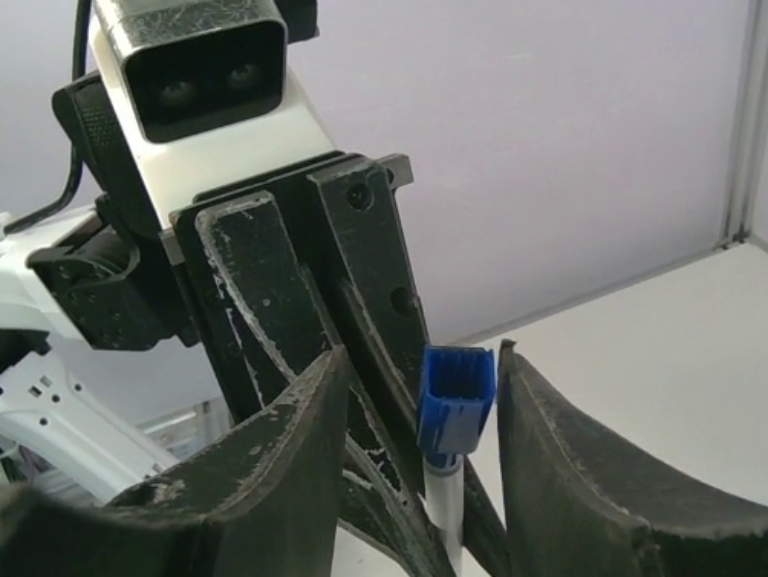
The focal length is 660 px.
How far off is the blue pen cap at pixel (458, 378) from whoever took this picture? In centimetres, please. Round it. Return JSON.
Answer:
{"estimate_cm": 14}
